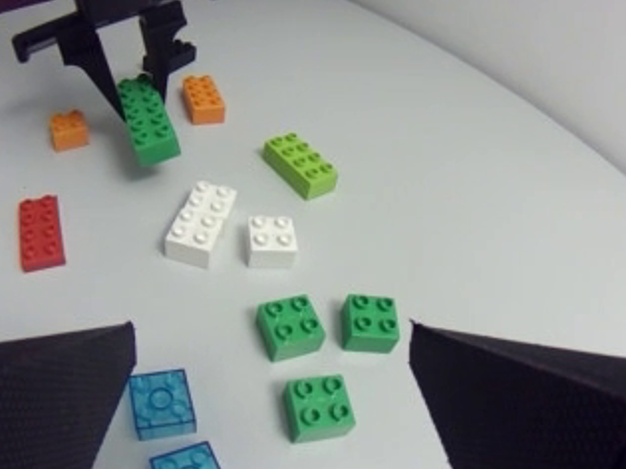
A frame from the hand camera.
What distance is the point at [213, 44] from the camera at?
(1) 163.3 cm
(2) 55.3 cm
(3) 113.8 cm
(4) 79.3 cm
(2) 55.3 cm

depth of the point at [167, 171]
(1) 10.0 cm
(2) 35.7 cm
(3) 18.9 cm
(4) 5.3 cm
(2) 35.7 cm

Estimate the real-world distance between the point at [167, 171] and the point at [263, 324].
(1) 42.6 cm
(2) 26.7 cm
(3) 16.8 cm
(3) 16.8 cm

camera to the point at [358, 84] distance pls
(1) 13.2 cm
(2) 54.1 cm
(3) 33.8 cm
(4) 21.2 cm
(2) 54.1 cm

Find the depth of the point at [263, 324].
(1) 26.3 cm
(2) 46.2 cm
(1) 26.3 cm

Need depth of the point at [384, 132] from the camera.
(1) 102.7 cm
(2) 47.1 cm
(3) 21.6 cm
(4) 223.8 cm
(2) 47.1 cm

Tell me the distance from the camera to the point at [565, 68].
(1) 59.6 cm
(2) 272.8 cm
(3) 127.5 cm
(1) 59.6 cm

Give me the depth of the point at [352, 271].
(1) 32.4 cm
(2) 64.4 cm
(1) 32.4 cm

